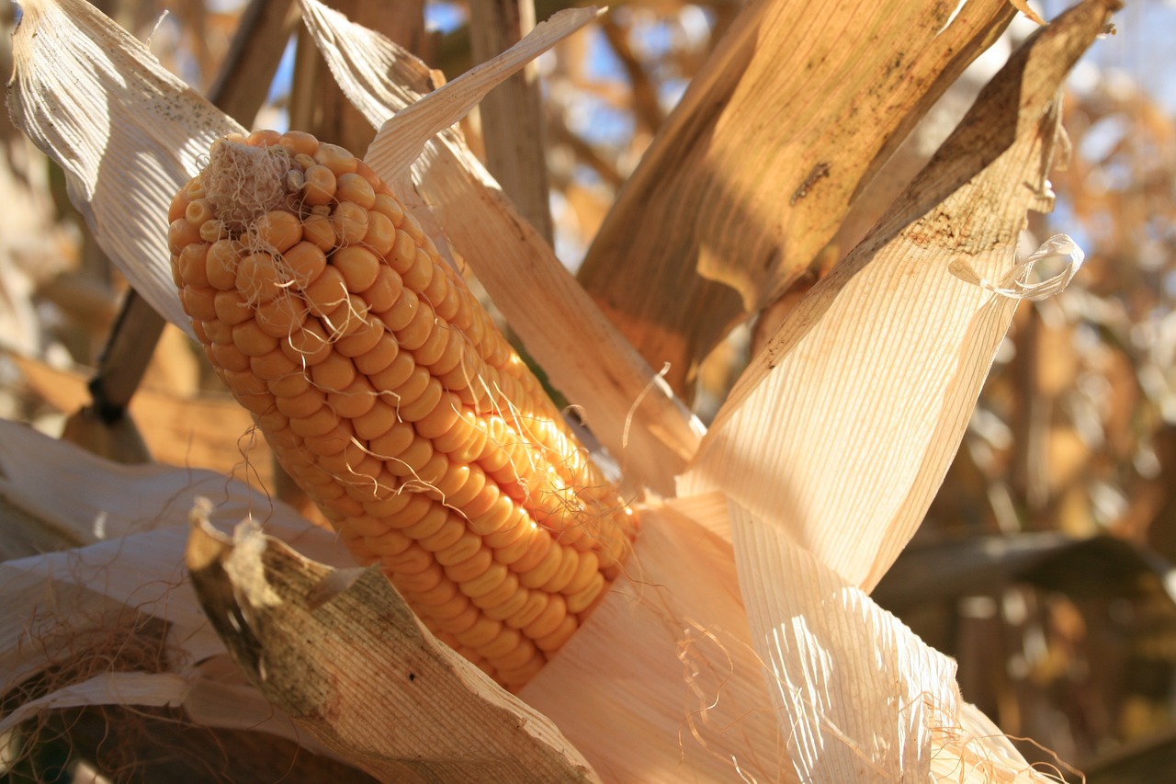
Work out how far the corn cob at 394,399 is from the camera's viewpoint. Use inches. The depth is 11.6 inches.
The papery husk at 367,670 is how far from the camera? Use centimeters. Its depth is about 27.2 centimeters.
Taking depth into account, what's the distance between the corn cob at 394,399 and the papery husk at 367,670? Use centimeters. Roughly 6.5 centimeters.
